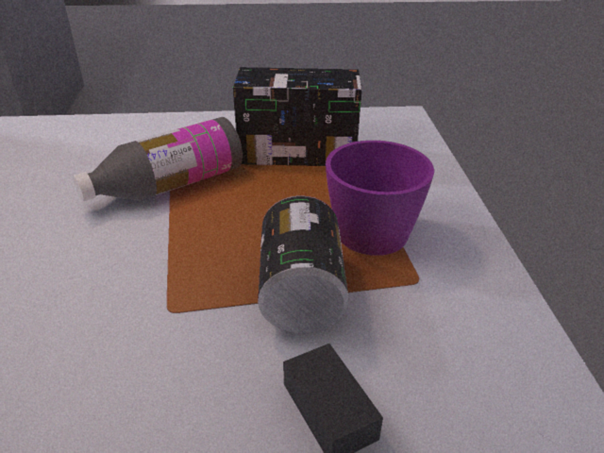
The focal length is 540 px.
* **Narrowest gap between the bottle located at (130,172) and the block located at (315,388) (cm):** 28.4
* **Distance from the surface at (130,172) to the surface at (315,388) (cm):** 32.6
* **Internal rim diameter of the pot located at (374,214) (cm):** 9.7
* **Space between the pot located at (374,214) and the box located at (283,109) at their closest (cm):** 8.7
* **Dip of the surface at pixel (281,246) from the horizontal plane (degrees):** 28
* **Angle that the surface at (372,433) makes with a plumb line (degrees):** 0
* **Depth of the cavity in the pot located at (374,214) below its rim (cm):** 8.0
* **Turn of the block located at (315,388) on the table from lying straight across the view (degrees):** 63
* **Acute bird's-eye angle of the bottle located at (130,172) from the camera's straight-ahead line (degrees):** 54
